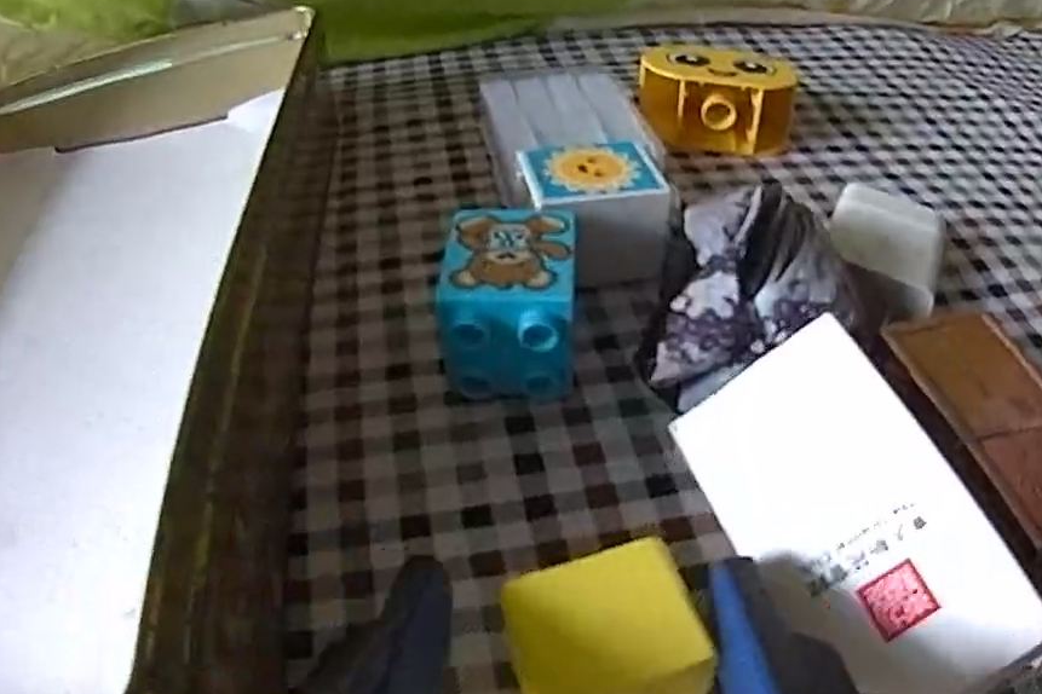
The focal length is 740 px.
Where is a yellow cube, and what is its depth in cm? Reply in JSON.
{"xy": [614, 658], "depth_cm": 10.5}
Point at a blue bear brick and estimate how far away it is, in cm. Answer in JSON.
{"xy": [507, 265], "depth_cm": 16.9}
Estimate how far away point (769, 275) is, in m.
0.158
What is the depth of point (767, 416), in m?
0.135
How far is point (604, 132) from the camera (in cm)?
24.1
